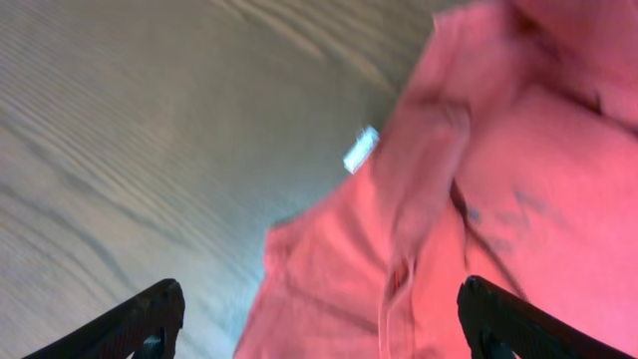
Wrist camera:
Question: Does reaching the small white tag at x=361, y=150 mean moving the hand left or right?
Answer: right

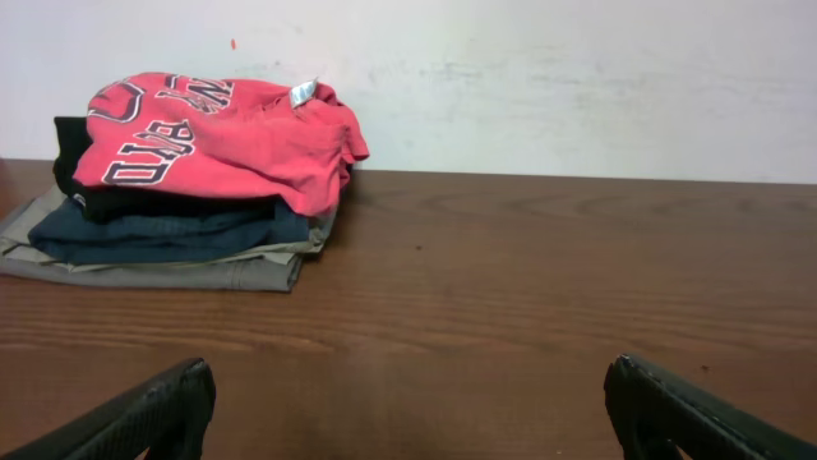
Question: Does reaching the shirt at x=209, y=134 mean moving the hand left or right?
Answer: left

